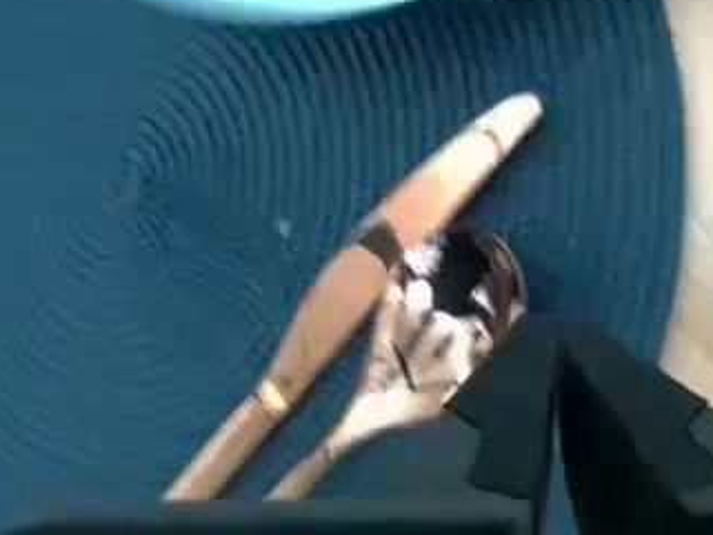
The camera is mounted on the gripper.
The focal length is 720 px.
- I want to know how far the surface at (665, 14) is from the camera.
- ~182 mm
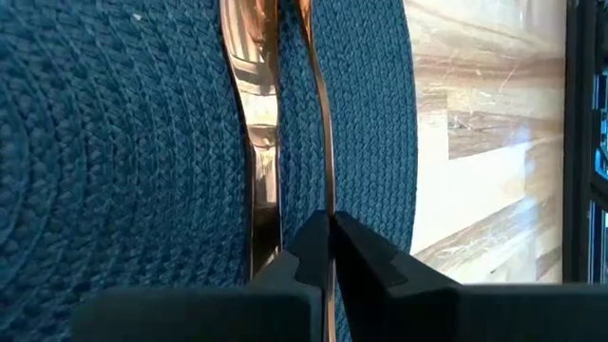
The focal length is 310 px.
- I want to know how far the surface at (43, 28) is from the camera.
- ~73 mm
